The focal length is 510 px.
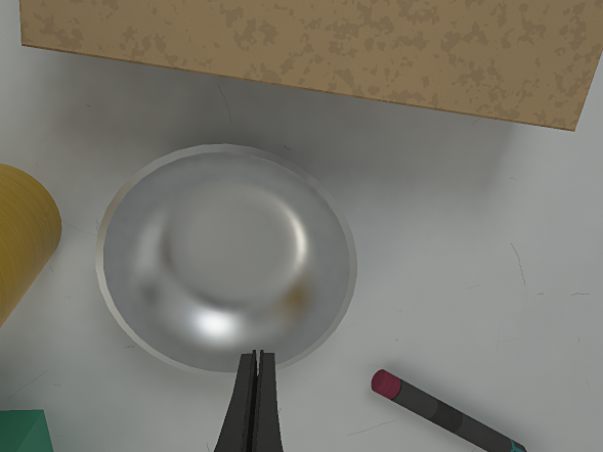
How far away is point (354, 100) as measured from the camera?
0.706ft

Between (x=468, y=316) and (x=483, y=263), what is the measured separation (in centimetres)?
3.0

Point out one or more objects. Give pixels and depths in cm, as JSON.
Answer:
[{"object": "bowl", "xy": [225, 259], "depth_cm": 23.6}, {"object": "marker", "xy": [450, 418], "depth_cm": 26.4}]

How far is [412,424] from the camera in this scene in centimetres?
27.9

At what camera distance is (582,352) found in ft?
0.868

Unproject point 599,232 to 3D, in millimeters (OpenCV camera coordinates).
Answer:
(140, 3, 240)

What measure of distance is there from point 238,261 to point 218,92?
0.075m

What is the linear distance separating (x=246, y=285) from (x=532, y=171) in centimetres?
14.0

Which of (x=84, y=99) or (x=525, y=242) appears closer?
(x=84, y=99)

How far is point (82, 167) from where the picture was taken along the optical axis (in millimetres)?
223

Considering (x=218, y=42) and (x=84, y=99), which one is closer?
(x=218, y=42)

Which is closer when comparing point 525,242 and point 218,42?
point 218,42

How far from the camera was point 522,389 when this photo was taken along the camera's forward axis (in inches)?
10.72

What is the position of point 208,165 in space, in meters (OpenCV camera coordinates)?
(-0.038, -0.025, 0.209)

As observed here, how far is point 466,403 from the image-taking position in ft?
0.902

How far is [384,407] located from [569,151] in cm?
15.8

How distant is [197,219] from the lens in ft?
0.749

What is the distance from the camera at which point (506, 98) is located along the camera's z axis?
17.1cm
